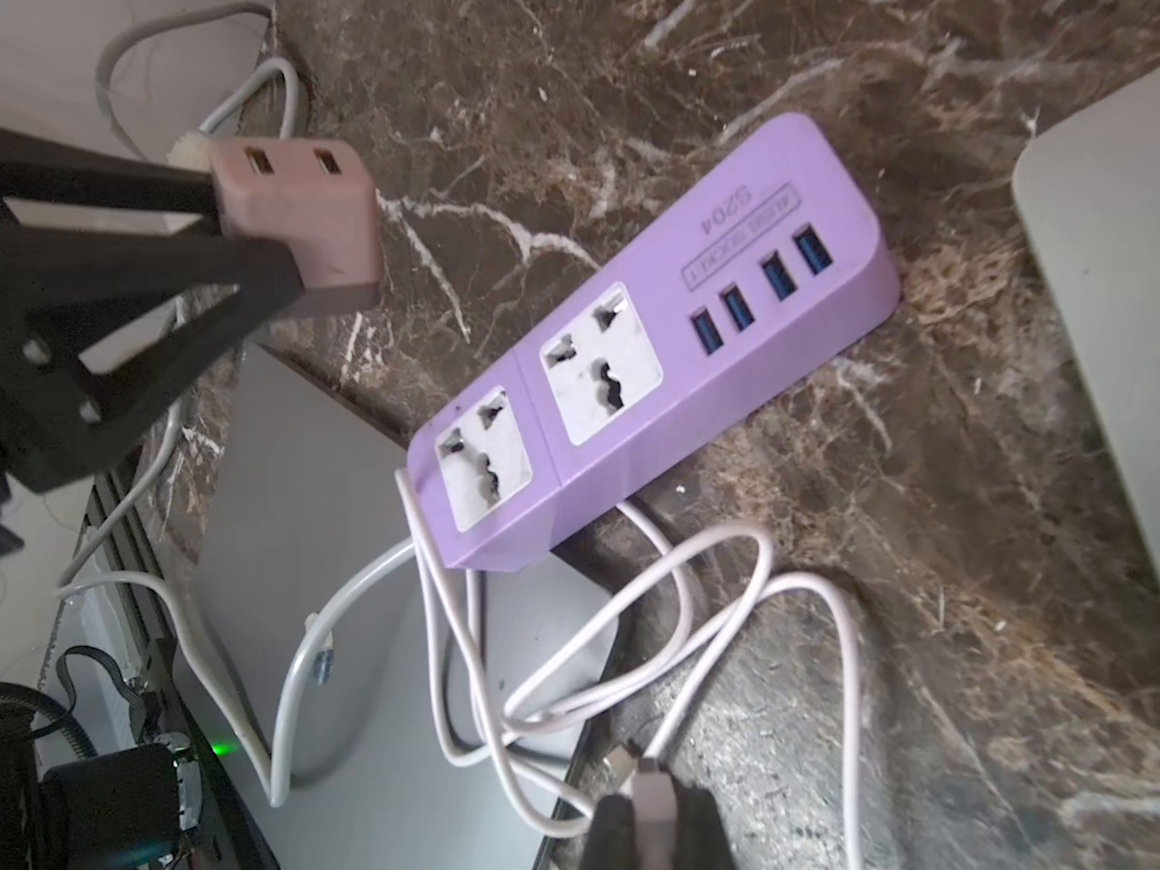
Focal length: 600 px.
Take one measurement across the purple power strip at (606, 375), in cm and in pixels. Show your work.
Physical size ≈ 15.6 cm
Opposite edges: (422, 505), (863, 195)
Size in pixels = √((863 - 422)² + (505 - 195)²) = 539 px
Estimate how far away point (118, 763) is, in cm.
34.0
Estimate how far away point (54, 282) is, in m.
0.14
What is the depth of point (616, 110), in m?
0.22
